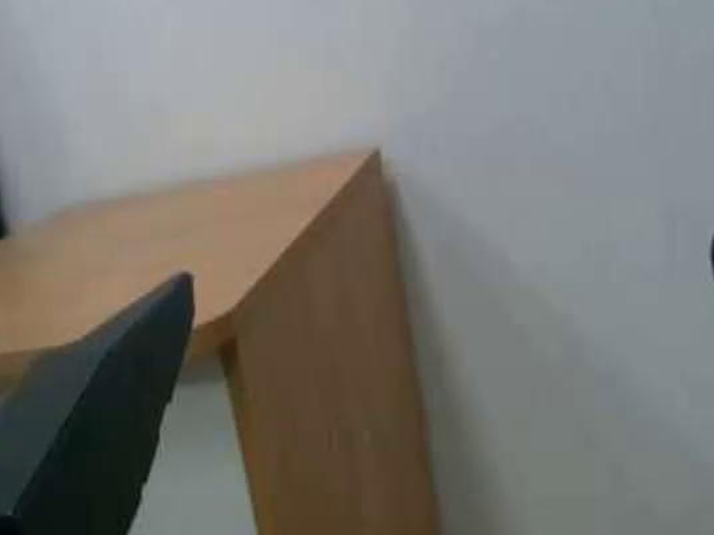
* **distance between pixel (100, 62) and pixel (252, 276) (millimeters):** 433
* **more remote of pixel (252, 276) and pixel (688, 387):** pixel (688, 387)
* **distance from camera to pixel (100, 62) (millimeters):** 736
